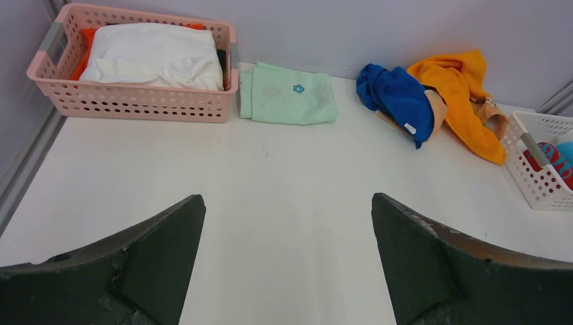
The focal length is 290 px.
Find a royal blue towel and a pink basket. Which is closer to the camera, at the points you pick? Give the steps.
Royal blue towel: pixel (398, 96), depth ~ 62.0 cm
Pink basket: pixel (135, 104), depth ~ 47.3 cm
Comparison: 47.3 < 62.0
Closer to the camera: pink basket
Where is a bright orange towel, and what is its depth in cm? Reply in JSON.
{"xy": [461, 87], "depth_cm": 64.8}
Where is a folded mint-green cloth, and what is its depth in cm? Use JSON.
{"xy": [288, 100], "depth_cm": 59.1}
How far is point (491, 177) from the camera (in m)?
0.616
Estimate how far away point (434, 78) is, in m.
0.633
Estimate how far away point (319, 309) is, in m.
0.388
